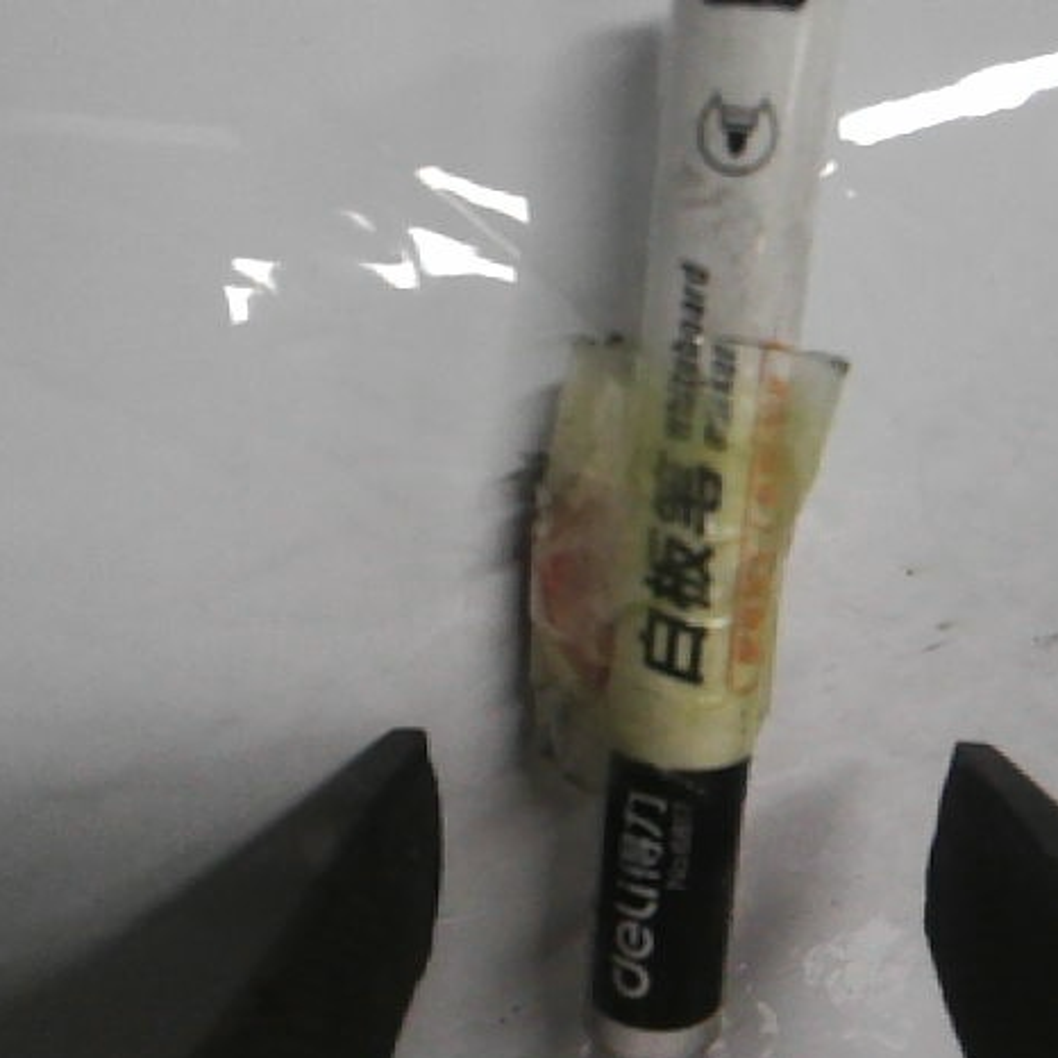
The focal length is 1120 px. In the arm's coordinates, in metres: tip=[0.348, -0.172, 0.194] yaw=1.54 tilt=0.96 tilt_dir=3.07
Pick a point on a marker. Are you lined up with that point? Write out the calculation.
Marker: at (698, 571)
Going straight down, the gripper lands at: (683, 817)
Offset right in the image ≈ -0.003 m
Offset up in the image ≈ 0.009 m
Image right, in the arm's axes = (cos(yaw), sin(yaw)) = (cos(1.54), sin(1.54)) = (0.031, 1.000)
Image up, in the arm's axes = (-sin(yaw), cos(yaw)) = (-1.000, 0.031)
Move = offset right × image right + offset up × image up = -0.003 × (0.031, 1.000) + 0.009 × (-1.000, 0.031) = (-0.009, -0.003) m
Target = tip + move = (0.348, -0.172) + (-0.009, -0.003) = (0.339, -0.175) m
Distance to move = √((-0.009)² + (-0.003)²) = 0.009 m
Lined up (within 0.02 m)? 0.009 < 0.02, so yes
